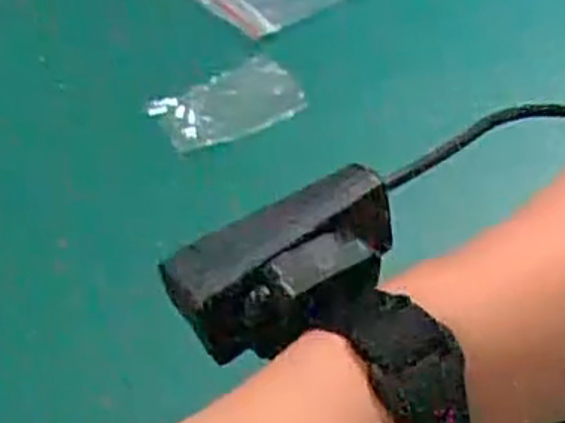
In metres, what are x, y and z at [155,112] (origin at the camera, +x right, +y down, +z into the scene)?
(-0.057, -0.044, 0.436)

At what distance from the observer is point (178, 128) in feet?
1.399

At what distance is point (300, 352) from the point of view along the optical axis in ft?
0.838

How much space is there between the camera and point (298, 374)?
24.6cm

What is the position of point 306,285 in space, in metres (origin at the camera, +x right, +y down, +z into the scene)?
(0.007, 0.021, 0.262)

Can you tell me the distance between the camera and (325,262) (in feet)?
0.871

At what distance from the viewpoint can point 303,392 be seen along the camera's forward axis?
0.781ft

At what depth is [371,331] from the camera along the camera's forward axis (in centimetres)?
25.3

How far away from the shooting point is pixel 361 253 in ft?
0.875

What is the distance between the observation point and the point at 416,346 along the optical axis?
0.820ft

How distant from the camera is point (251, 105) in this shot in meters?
0.430

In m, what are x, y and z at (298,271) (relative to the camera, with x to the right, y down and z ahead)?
(0.005, 0.017, 0.264)
